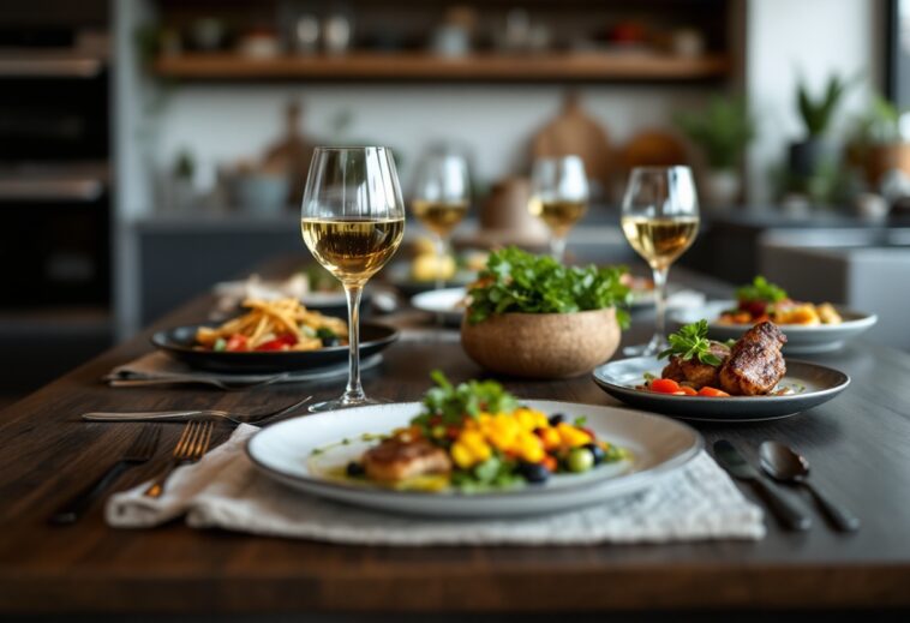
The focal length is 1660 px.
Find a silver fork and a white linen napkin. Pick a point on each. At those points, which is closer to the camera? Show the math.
Silver fork: at (192, 415), depth ≈ 133.7 cm
White linen napkin: at (331, 521), depth ≈ 105.3 cm
Comparison: 105.3 < 133.7
Closer: white linen napkin
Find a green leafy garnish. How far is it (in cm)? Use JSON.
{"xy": [544, 287], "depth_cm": 147.9}
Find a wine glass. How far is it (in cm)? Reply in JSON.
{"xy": [353, 233], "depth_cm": 135.8}
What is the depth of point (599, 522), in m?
1.049
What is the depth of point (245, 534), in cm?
105.4
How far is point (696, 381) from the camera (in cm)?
134.7
